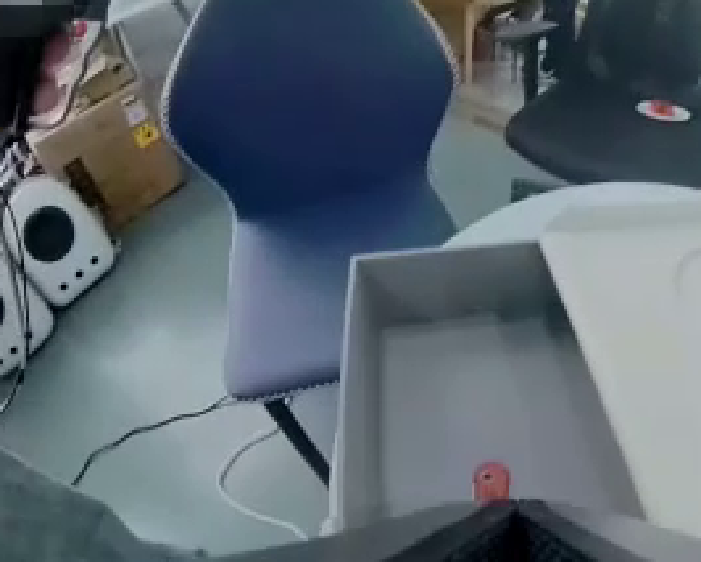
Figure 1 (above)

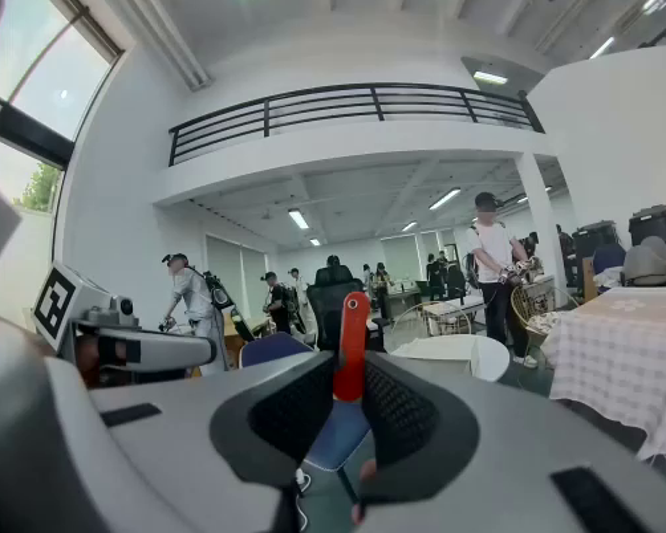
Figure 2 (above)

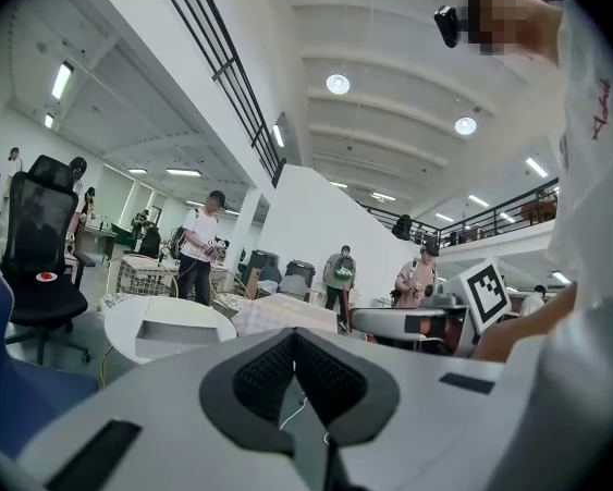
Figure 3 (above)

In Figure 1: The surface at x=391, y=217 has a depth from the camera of 73 cm.
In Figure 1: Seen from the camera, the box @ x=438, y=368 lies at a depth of 21 cm.
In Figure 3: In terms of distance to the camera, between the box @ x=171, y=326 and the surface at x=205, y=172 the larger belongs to the surface at x=205, y=172.
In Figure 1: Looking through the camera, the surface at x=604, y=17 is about 86 cm away.
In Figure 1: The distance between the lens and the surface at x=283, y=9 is 60 cm.
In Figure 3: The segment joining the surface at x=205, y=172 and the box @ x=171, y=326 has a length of 456 cm.
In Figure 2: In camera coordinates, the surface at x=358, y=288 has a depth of 187 cm.
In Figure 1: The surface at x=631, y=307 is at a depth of 14 cm.
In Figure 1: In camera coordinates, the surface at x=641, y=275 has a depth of 14 cm.
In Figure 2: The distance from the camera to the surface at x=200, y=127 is 240 cm.
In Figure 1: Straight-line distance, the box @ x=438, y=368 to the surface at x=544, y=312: 7 cm.
